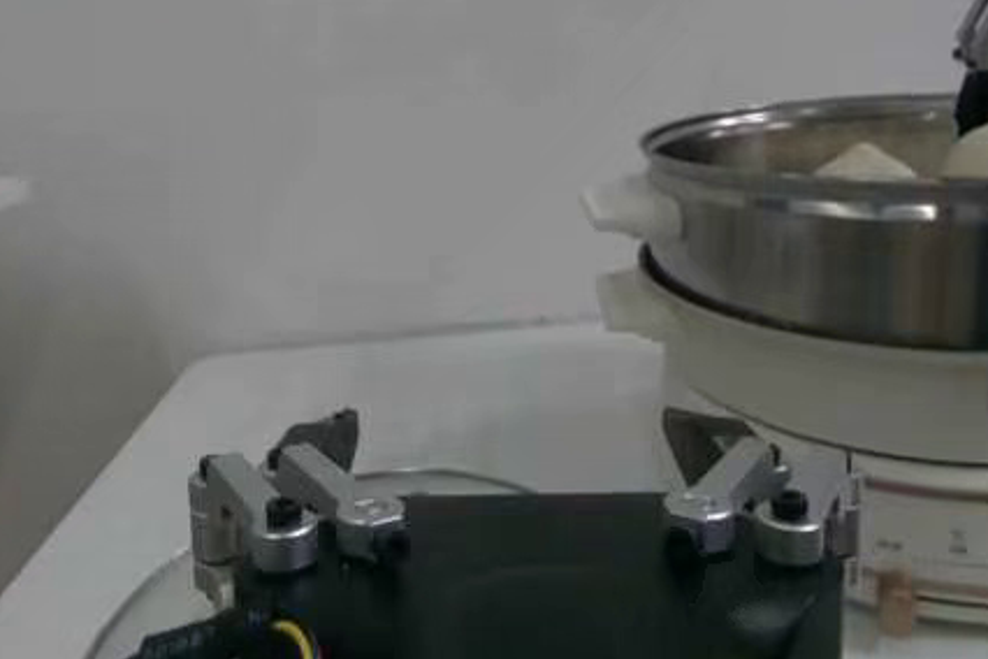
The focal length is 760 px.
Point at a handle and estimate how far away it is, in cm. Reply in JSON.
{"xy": [629, 207], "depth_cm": 41.2}
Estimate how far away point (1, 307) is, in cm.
76.7
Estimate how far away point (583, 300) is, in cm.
77.2
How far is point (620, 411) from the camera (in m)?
0.587
